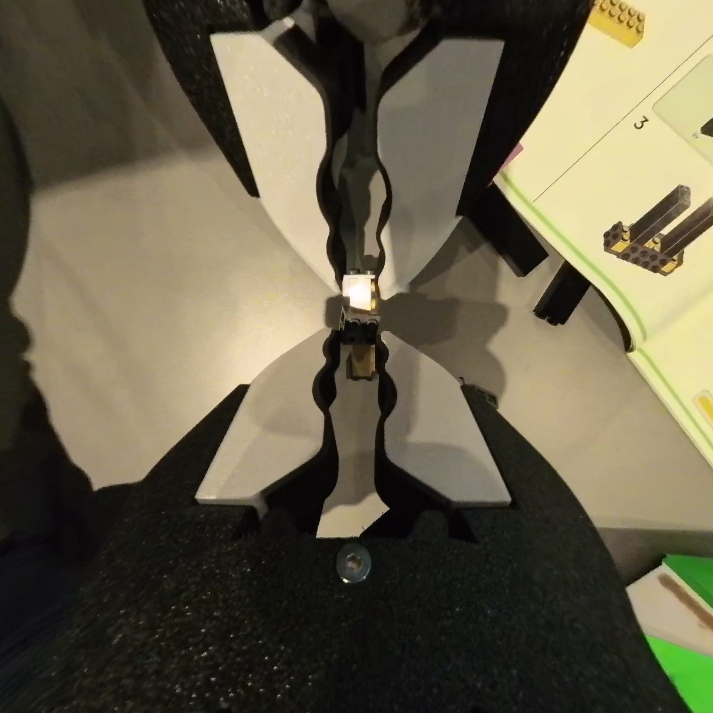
Query: depth of the small black studded brick @ (x=358, y=328)
Tell me briefly.
Result: Looks like 13.5cm.
Query: What depth would a depth sensor at the camera report for the open instruction booklet @ (x=617, y=193)? Answer in a sentence.
Result: It's about 15.0cm away.
Query: How much distance lies between the open instruction booklet @ (x=617, y=193) and the small black studded brick @ (x=358, y=328), point to point? Answer in a sentence.
Result: It's about 14.8cm.
Query: At what distance from the camera does the green box @ (x=677, y=651) appear? Tell me briefly.
Result: 15.1cm or so.
Query: Who's farther from the camera here, the surface at (x=223, y=506) or the surface at (x=637, y=184)? Answer in a sentence.
Result: The more distant is the surface at (x=637, y=184).
Query: Give the depth of the surface at (x=472, y=309) relative to the camera. Answer in a sentence.
Result: That's 17.4cm.
Query: So how far away from us is the surface at (x=618, y=285) in this picture? Answer in a sentence.
Result: It's about 15.2cm away.
